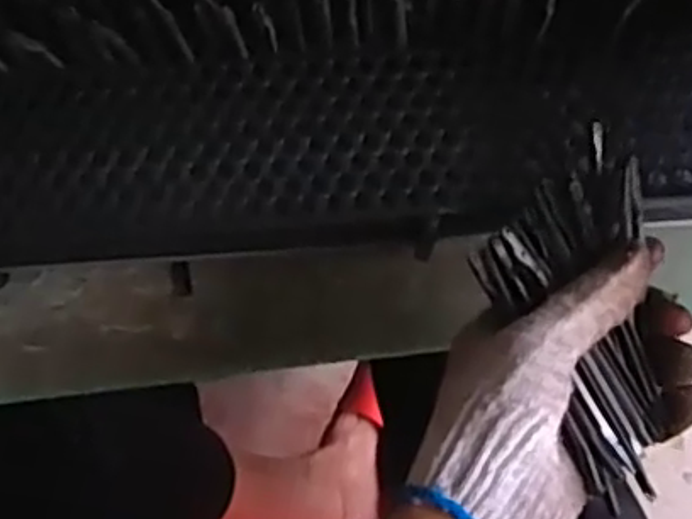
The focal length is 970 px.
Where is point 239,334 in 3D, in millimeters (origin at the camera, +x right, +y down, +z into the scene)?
(-54, 39, 507)

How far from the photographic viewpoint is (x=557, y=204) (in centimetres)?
39.3

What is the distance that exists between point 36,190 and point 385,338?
0.18m

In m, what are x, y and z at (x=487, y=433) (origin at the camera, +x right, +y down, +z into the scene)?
(0.050, 0.061, 0.338)

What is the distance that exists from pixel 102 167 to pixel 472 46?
17.2 cm

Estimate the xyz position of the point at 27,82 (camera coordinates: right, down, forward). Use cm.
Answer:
(-14.1, -8.0, 43.8)

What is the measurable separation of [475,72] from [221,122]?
11.5 centimetres

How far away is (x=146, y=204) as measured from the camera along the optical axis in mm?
427

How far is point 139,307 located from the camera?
0.51 meters

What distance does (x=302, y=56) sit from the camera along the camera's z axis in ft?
1.43

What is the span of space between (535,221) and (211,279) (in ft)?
0.61

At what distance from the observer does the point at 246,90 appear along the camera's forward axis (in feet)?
1.42

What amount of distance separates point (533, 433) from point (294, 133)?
17.3 cm

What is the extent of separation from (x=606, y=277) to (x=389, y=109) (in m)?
0.13

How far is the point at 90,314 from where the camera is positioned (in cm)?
50.8

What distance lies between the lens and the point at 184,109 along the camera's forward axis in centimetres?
42.8

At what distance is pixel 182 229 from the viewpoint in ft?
1.39

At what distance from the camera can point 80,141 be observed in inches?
17.11
